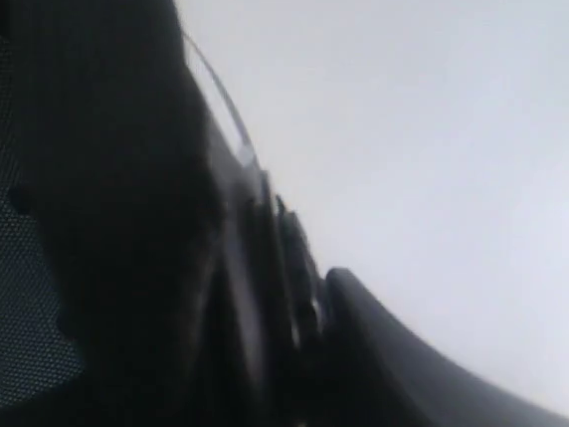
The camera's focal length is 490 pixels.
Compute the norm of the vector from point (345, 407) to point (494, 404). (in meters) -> 0.035m
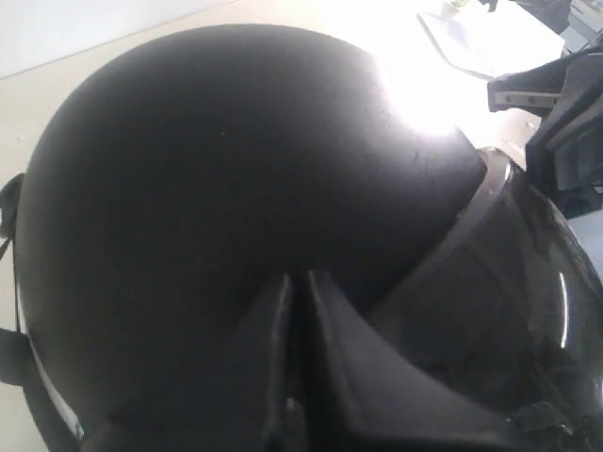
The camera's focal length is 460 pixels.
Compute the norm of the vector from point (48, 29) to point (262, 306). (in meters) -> 0.612m
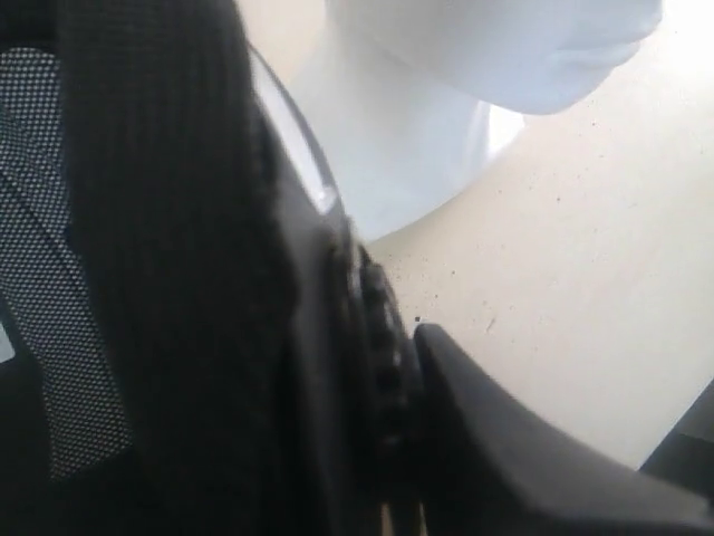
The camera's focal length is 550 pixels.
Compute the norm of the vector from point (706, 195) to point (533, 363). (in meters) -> 0.193m
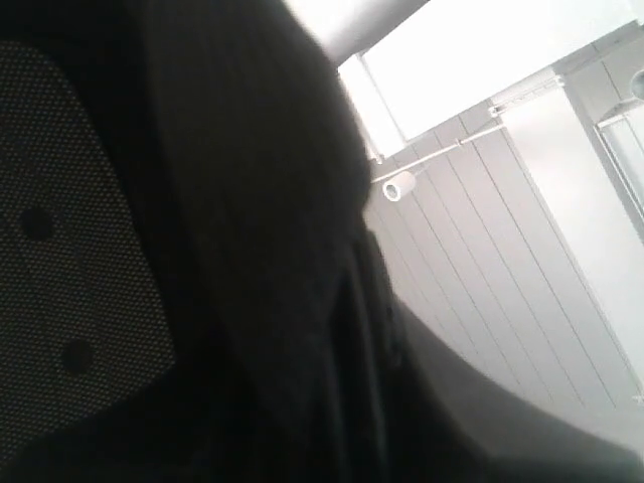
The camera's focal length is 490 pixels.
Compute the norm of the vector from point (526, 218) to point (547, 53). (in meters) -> 1.613m
